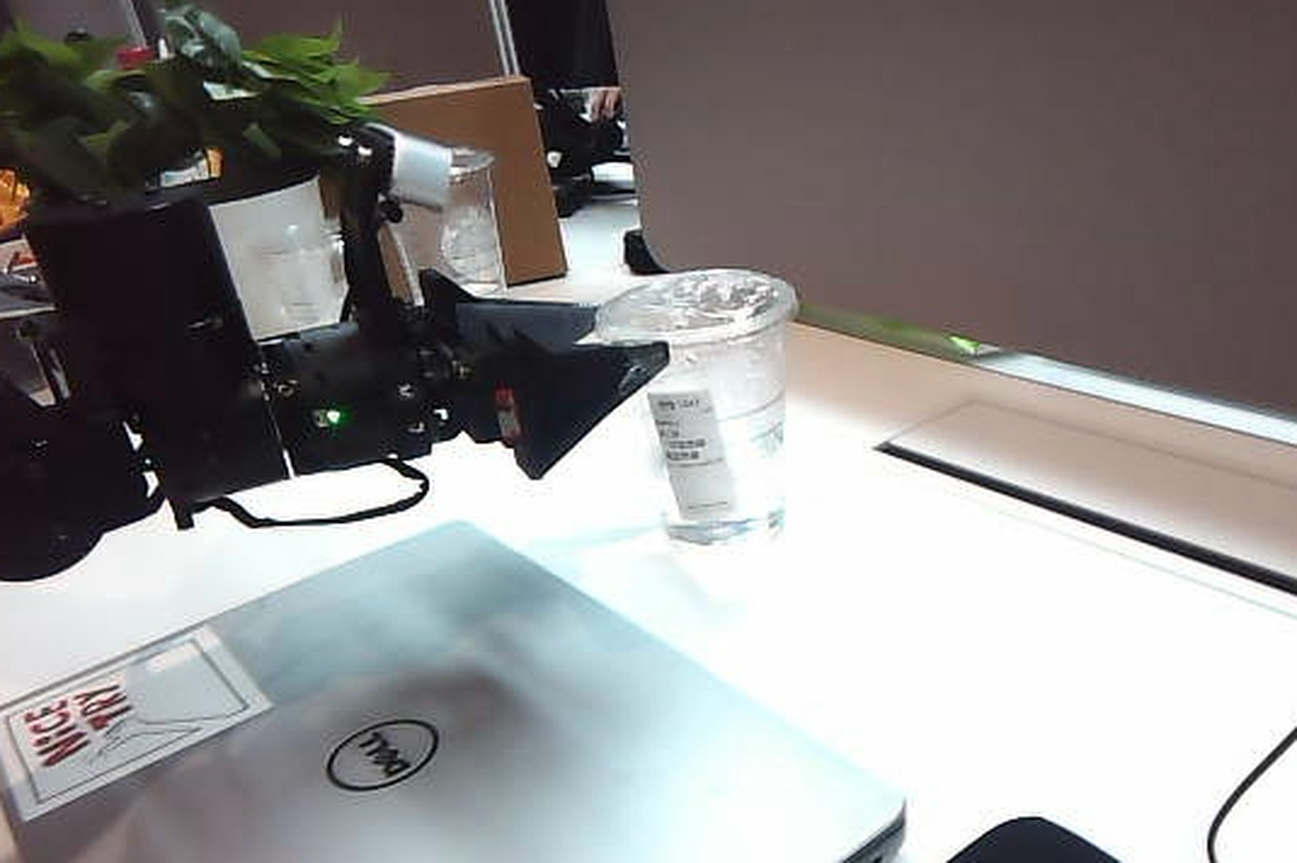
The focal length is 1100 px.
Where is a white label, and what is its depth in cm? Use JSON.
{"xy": [156, 701], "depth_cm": 45.9}
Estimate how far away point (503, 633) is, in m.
0.477
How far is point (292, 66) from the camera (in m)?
0.844
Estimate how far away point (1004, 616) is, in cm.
48.4
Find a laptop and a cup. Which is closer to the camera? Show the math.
Laptop: pixel (328, 830), depth: about 37.8 cm
Cup: pixel (716, 403), depth: about 51.3 cm
Comparison: 37.8 < 51.3
Closer to the camera: laptop
